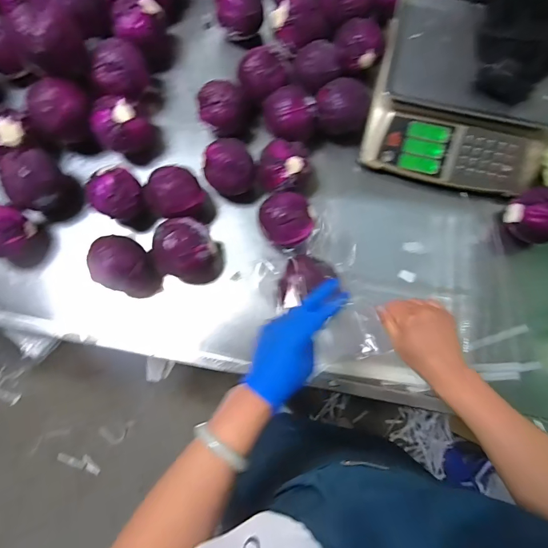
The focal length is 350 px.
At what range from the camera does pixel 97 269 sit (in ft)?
1.813

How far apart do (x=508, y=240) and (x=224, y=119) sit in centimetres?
54.2

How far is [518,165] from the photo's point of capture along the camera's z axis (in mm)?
596

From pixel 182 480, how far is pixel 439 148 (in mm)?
627

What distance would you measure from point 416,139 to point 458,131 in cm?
6.9

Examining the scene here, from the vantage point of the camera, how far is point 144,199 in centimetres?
60.1

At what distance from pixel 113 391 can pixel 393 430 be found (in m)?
0.903

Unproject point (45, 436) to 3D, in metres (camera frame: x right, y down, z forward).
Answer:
(-0.721, 0.514, 1.173)

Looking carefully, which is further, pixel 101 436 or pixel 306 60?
pixel 101 436

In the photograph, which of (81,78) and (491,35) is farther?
(81,78)

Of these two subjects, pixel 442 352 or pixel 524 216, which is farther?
pixel 524 216

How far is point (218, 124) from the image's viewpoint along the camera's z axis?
63.1 centimetres

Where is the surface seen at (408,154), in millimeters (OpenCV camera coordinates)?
(245, -217, 626)

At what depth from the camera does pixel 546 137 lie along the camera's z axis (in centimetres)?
56.4

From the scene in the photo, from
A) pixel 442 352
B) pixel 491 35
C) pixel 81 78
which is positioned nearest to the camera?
pixel 442 352

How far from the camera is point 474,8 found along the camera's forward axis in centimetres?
56.1

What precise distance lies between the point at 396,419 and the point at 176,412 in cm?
70.6

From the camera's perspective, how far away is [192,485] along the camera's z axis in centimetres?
35.9

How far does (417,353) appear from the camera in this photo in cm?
43.2

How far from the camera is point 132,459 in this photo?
117.3 cm

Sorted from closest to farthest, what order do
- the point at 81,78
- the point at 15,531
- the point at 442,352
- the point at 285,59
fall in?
1. the point at 442,352
2. the point at 81,78
3. the point at 285,59
4. the point at 15,531

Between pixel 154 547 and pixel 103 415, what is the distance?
98.3 cm

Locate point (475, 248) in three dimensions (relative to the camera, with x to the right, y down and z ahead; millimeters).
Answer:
(357, -46, 611)
